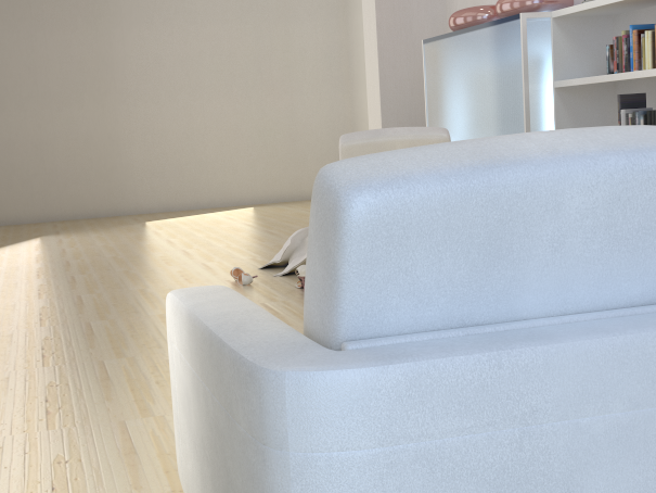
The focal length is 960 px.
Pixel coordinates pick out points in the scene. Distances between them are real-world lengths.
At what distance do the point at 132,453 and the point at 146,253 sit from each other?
4.85 meters

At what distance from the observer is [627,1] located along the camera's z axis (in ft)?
19.3

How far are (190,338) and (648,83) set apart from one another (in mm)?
5325

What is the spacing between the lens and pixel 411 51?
29.8 feet

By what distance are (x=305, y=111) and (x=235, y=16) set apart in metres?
1.43

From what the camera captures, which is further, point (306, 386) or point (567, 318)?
point (567, 318)

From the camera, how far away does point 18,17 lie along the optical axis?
1081 centimetres

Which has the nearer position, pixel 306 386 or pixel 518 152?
pixel 306 386

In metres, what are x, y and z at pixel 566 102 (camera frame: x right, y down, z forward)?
(1.62, -0.98, 6.66)

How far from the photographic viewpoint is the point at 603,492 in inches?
55.1

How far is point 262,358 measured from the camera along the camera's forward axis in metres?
1.34

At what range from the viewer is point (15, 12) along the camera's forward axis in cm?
1080

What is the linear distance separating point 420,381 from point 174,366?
0.86 m

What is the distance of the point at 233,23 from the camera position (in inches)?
456

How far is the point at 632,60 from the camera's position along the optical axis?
5884 mm

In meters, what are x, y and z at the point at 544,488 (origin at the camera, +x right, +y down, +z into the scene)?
(0.30, 0.34, 1.37)

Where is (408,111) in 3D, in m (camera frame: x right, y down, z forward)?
(0.75, -1.28, 9.14)

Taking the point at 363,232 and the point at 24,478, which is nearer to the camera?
the point at 363,232

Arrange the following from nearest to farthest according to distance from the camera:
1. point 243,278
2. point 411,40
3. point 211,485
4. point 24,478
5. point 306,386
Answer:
point 306,386 < point 211,485 < point 24,478 < point 243,278 < point 411,40

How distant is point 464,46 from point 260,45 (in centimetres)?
483

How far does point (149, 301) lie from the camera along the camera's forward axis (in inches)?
207

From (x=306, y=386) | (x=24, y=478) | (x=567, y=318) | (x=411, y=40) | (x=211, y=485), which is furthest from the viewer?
(x=411, y=40)

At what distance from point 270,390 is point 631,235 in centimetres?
61
